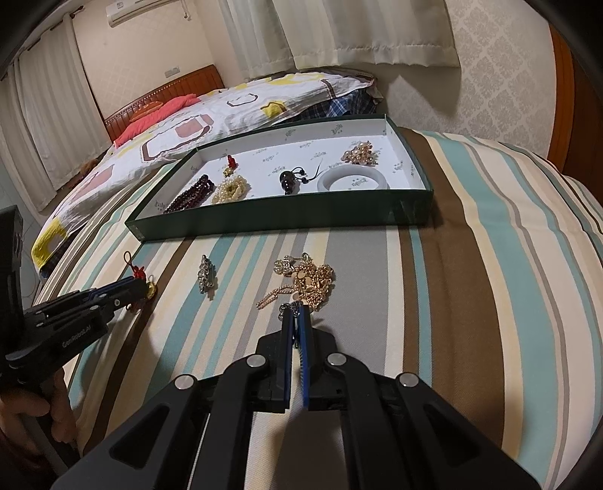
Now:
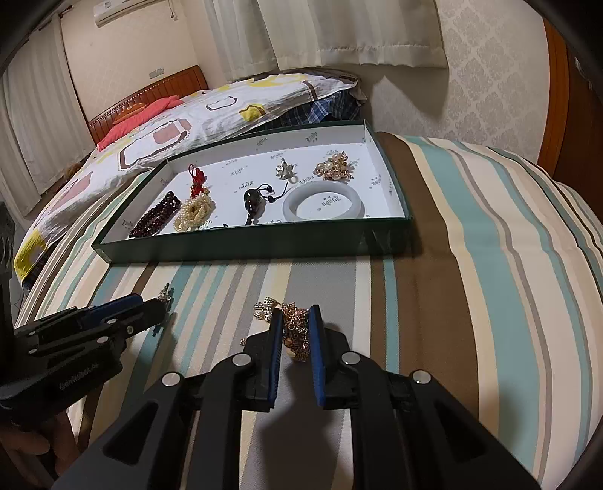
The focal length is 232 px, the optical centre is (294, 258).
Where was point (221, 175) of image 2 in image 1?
[253, 161]
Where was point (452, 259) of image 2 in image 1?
[468, 229]
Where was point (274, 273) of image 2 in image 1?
[313, 240]
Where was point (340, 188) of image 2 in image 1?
[367, 171]
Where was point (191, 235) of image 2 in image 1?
[231, 206]
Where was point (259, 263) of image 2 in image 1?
[298, 232]
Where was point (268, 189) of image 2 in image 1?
[301, 173]
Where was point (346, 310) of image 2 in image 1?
[380, 271]
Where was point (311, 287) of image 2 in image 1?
[348, 250]
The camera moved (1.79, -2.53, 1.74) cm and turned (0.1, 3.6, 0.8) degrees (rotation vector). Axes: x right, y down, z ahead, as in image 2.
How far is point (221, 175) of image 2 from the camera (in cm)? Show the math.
Same point in image 1: (253, 161)
Lens distortion: too large to triangulate
Estimated depth ≈ 29.1 cm
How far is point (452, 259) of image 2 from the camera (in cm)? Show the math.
Same point in image 1: (468, 229)
Lens distortion: too large to triangulate
Estimated depth ≈ 13.8 cm
